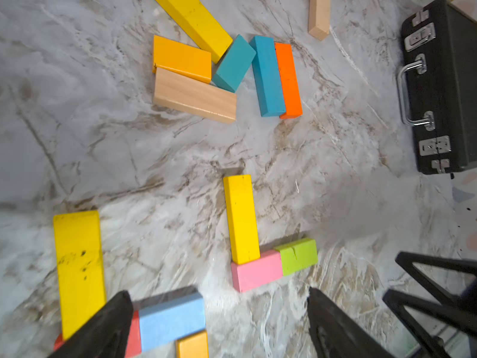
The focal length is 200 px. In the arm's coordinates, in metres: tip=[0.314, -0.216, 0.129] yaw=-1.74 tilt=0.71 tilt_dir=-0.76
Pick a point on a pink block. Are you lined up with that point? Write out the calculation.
Pink block: at (261, 271)
Going straight down, the gripper lands at: (168, 252)
Gap right in the picture ~ 0.101 m
Gap up in the picture ~ -0.025 m
Picture right, in the arm's axes = (cos(yaw), sin(yaw)) = (cos(-1.74), sin(-1.74)) = (-0.168, -0.986)
Picture up, in the arm's axes = (-sin(yaw), cos(yaw)) = (0.986, -0.168)
Move = gap right * picture right + gap up * picture up = 0.101 * (-0.168, -0.986) + (-0.025) * (0.986, -0.168) = (-0.042, -0.095) m
Goal = tip + move = (0.314, -0.216) + (-0.042, -0.095) = (0.272, -0.311) m
Length of the move = sqrt((-0.042)**2 + (-0.095)**2) = 0.104 m
Lined up (within 0.02 m)? 0.104 >= 0.02, so no
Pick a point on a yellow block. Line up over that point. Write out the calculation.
Yellow block: at (76, 228)
Going straight down, the gripper lands at: (168, 252)
Gap right in the picture ~ -0.076 m
Gap up in the picture ~ 0.027 m
Picture right, in the arm's axes = (cos(yaw), sin(yaw)) = (cos(-1.74), sin(-1.74)) = (-0.168, -0.986)
Picture up, in the arm's axes = (-sin(yaw), cos(yaw)) = (0.986, -0.168)
Move = gap right * picture right + gap up * picture up = -0.076 * (-0.168, -0.986) + 0.027 * (0.986, -0.168) = (0.039, 0.070) m
Goal = tip + move = (0.314, -0.216) + (0.039, 0.070) = (0.353, -0.146) m
Length of the move = sqrt(0.039**2 + 0.070**2) = 0.080 m
Lined up to begin with (within 0.02 m)? 0.080 >= 0.02, so no
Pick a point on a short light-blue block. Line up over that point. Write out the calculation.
Short light-blue block: at (265, 63)
Going straight down, the gripper lands at: (168, 252)
Gap right in the picture ~ 0.111 m
Gap up in the picture ~ 0.208 m
Picture right, in the arm's axes = (cos(yaw), sin(yaw)) = (cos(-1.74), sin(-1.74)) = (-0.168, -0.986)
Picture up, in the arm's axes = (-sin(yaw), cos(yaw)) = (0.986, -0.168)
Move = gap right * picture right + gap up * picture up = 0.111 * (-0.168, -0.986) + 0.208 * (0.986, -0.168) = (0.186, -0.144) m
Goal = tip + move = (0.314, -0.216) + (0.186, -0.144) = (0.500, -0.360) m
Length of the move = sqrt(0.186**2 + (-0.144)**2) = 0.235 m
Lined up to begin with (within 0.02 m)? 0.235 >= 0.02, so no
